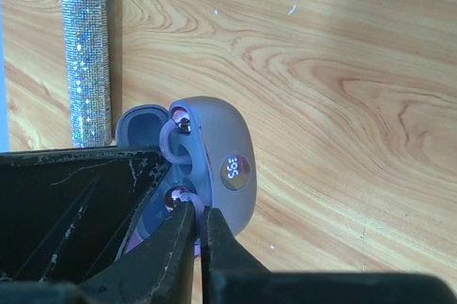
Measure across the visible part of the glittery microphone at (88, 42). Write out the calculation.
Actual size ≈ 3.8 cm
Edge pixels: (64, 44), (107, 42)
Size in the image = sqrt((107 - 64)^2 + (44 - 42)^2) = 43 px
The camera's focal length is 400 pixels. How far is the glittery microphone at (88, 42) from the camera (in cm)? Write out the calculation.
Distance from the camera = focal length * actual size / size in the image = 400 * 3.8 / 43 = 35.3 cm
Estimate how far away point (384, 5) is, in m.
0.223
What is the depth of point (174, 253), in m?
0.095
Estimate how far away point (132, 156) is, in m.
0.160
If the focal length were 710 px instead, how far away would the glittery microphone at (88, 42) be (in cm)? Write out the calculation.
Distance from the camera = focal length * actual size / size in the image = 710 * 3.8 / 43 = 62.7 cm
